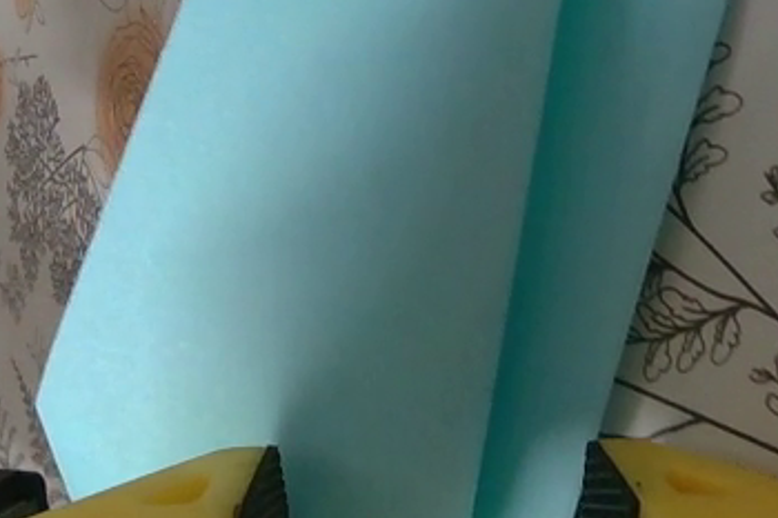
- What left-right shift would put the TCP in line with the blue paper at pixel <298, 274>, in cm?
= left: 1.5
- Measured only along the gripper's pointing direction, how far away from the fingertips is the blue paper at pixel <298, 274>, in cm? Leave out the unit.
= 1.1
